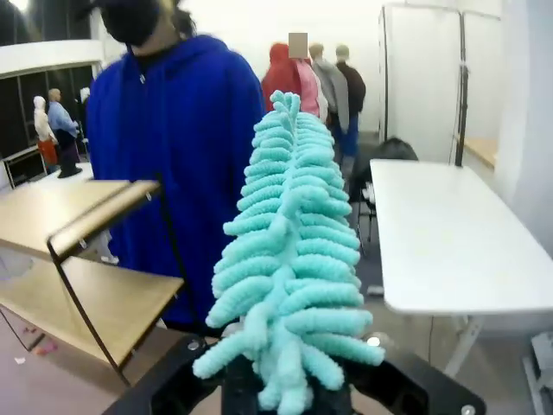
Guess how far the spot at pixel (467, 38) is from the lens. Round it.
It's about 102in away.

Check whether the distance from the camera to the spot at pixel (398, 185) exceeds 34in. (yes/no)
Yes.

What is the distance between the spot at pixel (390, 324) and the spot at pixel (98, 369), measured point to point? Round it.
Estimated: 59in.

Assess if the spot at pixel (98, 369) is at a larger distance from the camera than the spot at pixel (544, 214). (yes/no)
No.

From where the camera is, is the spot at pixel (390, 324) the more distant one compared to the spot at pixel (55, 360)? (yes/no)
Yes.

How much distance separates the camera from the spot at pixel (470, 188)? Round it.
47in, roughly.

In three-dimensional space, how far apart are the spot at pixel (467, 38) and the spot at pixel (470, 188)? Round it.
Close to 103in.

